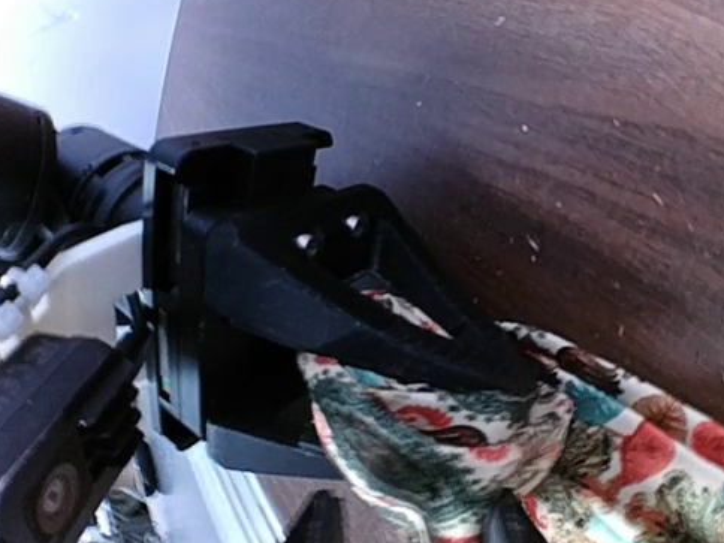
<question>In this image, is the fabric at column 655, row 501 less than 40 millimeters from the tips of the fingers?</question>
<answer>no</answer>
